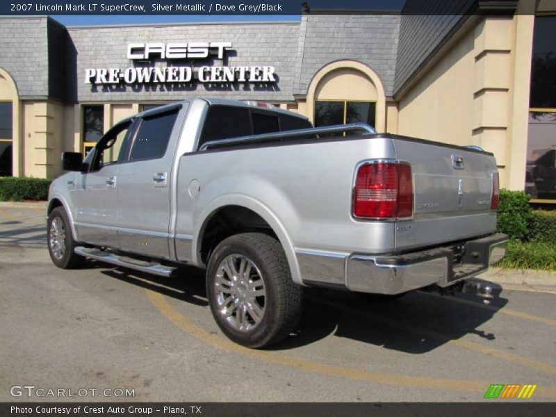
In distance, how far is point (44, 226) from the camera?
10719mm

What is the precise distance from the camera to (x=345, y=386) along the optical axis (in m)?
3.20

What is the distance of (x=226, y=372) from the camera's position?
3377 millimetres

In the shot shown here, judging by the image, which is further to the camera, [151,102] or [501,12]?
[151,102]

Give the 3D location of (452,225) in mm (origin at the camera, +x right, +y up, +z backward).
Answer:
(1400, -137, -3629)

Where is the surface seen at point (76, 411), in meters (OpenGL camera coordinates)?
(-1.26, -1.27, -2.83)

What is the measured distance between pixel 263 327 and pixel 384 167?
62.9 inches

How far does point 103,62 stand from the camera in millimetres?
16484

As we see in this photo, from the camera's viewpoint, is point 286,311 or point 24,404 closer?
point 24,404

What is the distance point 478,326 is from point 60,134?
17.0 m

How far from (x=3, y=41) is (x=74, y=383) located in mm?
17380

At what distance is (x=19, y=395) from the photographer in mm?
2998

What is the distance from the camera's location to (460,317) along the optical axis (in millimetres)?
4828

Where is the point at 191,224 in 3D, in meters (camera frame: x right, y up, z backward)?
(-0.81, -0.15, -4.24)

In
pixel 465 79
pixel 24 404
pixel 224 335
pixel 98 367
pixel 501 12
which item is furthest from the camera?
pixel 465 79

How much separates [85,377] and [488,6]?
7.96 m

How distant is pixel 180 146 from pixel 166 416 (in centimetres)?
253

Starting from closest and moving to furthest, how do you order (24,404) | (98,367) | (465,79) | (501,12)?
1. (24,404)
2. (98,367)
3. (501,12)
4. (465,79)

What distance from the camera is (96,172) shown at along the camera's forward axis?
5.66 meters

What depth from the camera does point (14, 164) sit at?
16797 millimetres

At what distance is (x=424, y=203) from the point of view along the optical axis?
328 cm

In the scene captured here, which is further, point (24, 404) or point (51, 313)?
point (51, 313)

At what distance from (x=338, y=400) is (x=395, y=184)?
4.88 feet
